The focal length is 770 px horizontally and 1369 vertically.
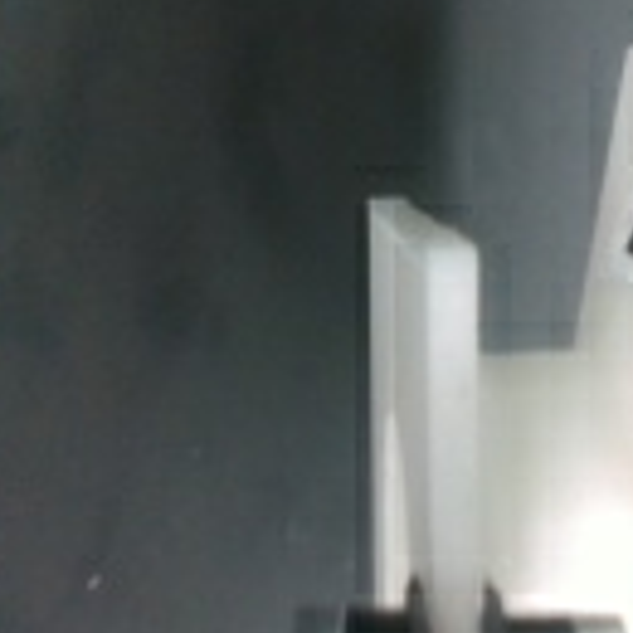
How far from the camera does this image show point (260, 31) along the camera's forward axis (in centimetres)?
18.3

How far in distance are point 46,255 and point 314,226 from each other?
6.1 centimetres

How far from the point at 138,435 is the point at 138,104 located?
0.044 meters

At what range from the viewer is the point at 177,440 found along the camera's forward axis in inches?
7.56

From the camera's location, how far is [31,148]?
17.9cm

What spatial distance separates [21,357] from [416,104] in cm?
9.8

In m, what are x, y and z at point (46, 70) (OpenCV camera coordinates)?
(-0.059, -0.031, 0.178)

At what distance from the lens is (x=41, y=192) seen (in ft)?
0.593

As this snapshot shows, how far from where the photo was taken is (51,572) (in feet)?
0.628

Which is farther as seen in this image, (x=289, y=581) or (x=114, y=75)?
(x=289, y=581)

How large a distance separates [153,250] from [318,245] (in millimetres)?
39

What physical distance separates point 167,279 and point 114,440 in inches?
0.98

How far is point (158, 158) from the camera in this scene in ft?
0.601

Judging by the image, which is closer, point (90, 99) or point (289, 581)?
point (90, 99)

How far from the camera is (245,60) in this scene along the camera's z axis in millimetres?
183

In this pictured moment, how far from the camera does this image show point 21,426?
186 mm

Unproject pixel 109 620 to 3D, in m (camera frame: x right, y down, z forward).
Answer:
(-0.050, 0.041, 0.195)

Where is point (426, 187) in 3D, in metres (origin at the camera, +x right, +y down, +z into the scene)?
(0.028, -0.018, 0.193)

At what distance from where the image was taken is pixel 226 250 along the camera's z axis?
0.188m

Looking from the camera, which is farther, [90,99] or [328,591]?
[328,591]

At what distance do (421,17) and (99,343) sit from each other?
0.088 metres
